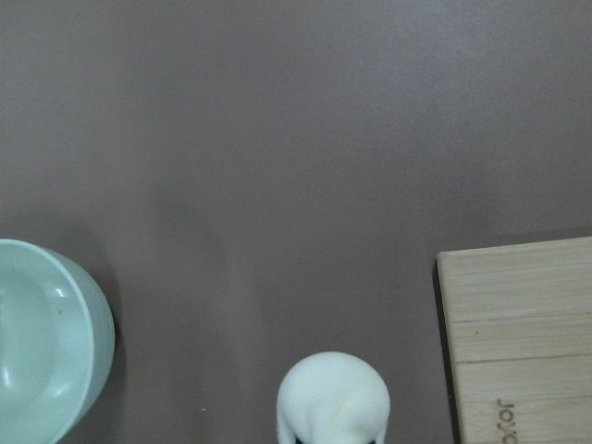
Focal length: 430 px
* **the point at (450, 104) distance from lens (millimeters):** 280
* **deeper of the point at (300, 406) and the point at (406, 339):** point at (406, 339)
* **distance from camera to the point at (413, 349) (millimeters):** 271
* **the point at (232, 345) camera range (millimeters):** 293
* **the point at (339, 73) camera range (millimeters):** 295
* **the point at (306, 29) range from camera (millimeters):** 302
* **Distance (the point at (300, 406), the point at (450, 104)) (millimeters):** 218
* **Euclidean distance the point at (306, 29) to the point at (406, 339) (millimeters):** 222
